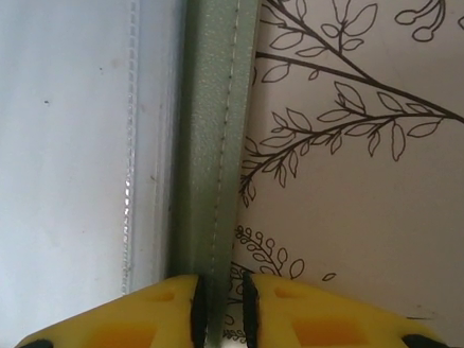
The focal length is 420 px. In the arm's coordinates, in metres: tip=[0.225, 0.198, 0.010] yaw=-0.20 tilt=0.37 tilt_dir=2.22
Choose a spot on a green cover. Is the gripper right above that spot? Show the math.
Green cover: pixel (218, 90)
Spot straight below the gripper: (224, 291)
Gap right in the picture ≈ 0.001 m
Gap up in the picture ≈ 0.046 m
Picture right, in the arm's axes = (cos(yaw), sin(yaw)) = (cos(-0.20), sin(-0.20)) = (0.980, -0.199)
Picture up, in the arm's axes = (-sin(yaw), cos(yaw)) = (0.199, 0.980)
Move = gap right × picture right + gap up × picture up = 0.001 × (0.980, -0.199) + 0.046 × (0.199, 0.980) = (0.010, 0.045) m
New position = tip + move = (0.225, 0.198) + (0.010, 0.045) = (0.235, 0.243) m
Distance to move = √(0.010² + 0.045²) = 0.046 m
Lined up (within 0.02 m)? 0.046 ≥ 0.02, so no
